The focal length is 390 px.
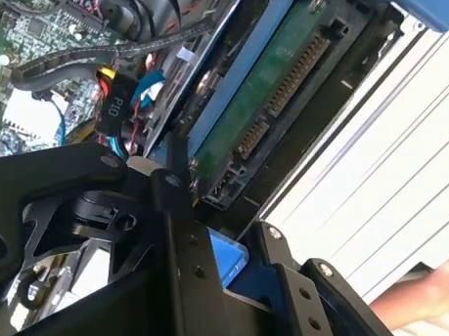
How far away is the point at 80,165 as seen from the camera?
99 millimetres

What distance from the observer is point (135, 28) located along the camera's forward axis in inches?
12.16

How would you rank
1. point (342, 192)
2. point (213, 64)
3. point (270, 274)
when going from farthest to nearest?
1. point (342, 192)
2. point (213, 64)
3. point (270, 274)

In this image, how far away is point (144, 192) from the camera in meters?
0.115

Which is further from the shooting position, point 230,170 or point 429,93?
point 429,93

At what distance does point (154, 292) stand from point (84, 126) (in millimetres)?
227

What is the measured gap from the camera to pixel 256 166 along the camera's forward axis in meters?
0.136

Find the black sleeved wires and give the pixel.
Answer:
(68, 62)

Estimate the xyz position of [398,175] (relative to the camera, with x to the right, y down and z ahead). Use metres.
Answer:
(0.173, 0.008, 0.404)

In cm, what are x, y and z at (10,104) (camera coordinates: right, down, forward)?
(-18.4, -5.5, 31.9)

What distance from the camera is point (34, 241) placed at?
0.094 meters

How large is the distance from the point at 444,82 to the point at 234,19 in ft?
0.842

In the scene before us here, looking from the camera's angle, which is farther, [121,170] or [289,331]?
[121,170]

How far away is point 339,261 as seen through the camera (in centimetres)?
45.5

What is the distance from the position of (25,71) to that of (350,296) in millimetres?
151

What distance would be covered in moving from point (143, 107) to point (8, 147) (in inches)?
6.00

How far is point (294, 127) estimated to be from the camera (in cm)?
13.2

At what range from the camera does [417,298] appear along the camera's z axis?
61.1cm
